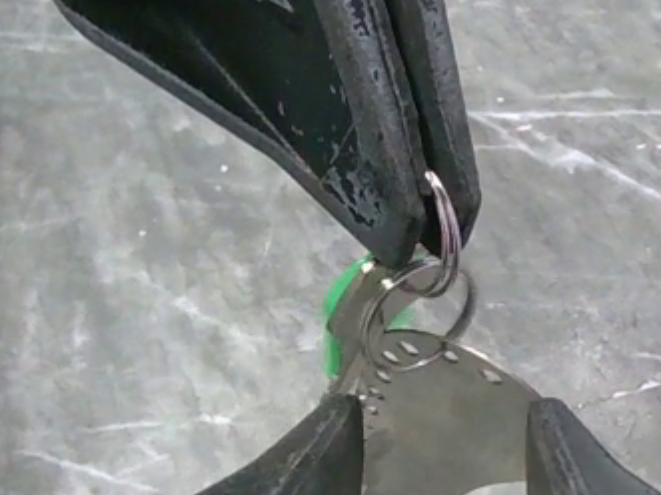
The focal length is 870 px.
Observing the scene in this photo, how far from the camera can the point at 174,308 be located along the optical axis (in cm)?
34.1

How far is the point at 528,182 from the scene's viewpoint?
1.180ft

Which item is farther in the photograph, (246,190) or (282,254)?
(246,190)

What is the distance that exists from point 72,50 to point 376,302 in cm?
34.0

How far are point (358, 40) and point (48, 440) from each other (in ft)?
0.78

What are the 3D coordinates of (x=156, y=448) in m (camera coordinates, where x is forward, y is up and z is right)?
(0.306, -0.069, -0.058)

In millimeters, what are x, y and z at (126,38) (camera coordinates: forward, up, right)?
(150, 33, -32)

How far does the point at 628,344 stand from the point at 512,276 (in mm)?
52

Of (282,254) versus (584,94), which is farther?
(584,94)

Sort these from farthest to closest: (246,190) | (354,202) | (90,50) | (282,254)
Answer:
(90,50) > (246,190) > (282,254) > (354,202)

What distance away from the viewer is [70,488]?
11.85 inches

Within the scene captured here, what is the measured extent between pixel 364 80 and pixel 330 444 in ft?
0.17

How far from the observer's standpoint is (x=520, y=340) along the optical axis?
31.4 centimetres

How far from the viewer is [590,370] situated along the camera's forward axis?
30.2 centimetres

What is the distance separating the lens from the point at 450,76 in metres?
0.12

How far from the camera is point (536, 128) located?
1.243 ft

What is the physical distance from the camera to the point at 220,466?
0.979ft

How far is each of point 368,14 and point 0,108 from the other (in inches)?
13.37

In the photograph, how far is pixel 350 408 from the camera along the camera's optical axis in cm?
14.2

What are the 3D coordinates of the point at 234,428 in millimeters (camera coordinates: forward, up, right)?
(306, -63, -32)

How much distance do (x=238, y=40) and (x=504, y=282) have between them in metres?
0.21

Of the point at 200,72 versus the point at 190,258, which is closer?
the point at 200,72

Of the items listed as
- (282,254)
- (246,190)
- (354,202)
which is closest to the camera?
(354,202)
